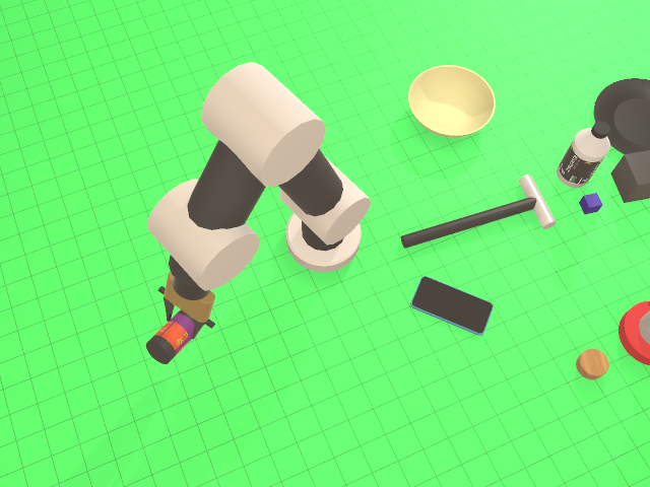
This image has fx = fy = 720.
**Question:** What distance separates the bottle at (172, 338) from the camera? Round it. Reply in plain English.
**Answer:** The bottle at (172, 338) sits about 114 cm away.

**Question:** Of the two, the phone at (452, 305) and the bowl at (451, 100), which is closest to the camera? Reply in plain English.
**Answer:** It looks like the phone is nearer.

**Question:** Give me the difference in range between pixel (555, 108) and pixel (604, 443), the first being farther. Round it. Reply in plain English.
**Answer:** I'd say 30 cm.

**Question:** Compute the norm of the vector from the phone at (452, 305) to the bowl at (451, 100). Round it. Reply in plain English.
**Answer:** 46 cm

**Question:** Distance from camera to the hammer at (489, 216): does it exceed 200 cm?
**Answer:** no

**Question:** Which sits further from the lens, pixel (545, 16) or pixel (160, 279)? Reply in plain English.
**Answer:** Pixel (545, 16) is farther.

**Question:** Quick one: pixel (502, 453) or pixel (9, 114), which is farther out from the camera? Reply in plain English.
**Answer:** Pixel (9, 114).

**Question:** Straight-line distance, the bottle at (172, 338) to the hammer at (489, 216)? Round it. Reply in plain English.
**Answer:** Straight line: 63 cm.

